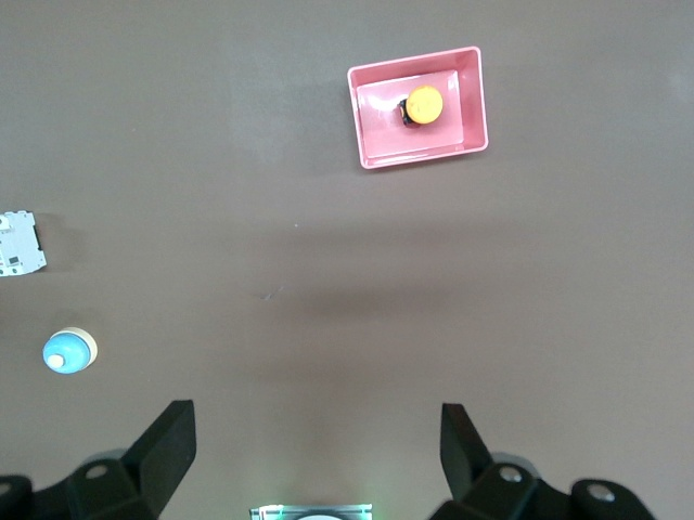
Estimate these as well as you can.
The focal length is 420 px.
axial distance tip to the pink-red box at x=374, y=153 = 39.5 centimeters
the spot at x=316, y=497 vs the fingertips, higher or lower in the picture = lower
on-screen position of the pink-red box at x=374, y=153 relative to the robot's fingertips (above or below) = above
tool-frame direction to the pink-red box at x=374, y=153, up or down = up
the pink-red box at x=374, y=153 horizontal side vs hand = right
